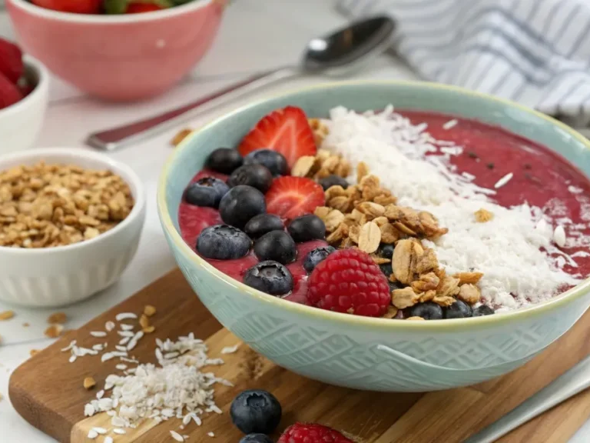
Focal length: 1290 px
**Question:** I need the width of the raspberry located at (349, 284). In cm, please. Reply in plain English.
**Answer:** In reality, the raspberry located at (349, 284) is 2.4cm wide.

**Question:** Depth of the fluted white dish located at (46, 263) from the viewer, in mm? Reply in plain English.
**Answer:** The camera sees the fluted white dish located at (46, 263) at a depth of 437mm.

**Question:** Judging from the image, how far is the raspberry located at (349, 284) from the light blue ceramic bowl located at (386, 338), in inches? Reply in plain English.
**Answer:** The direct distance between the raspberry located at (349, 284) and the light blue ceramic bowl located at (386, 338) works out to 0.8in.

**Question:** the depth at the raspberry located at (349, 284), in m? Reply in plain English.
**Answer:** From the lens, the raspberry located at (349, 284) is about 0.373m away.

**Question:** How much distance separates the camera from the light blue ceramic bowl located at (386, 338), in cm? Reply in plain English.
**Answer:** Relative to the camera, the light blue ceramic bowl located at (386, 338) sits at a depth of 36.4cm.

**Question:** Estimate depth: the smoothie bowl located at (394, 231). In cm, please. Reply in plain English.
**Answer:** The smoothie bowl located at (394, 231) sits 41.2cm from the camera.

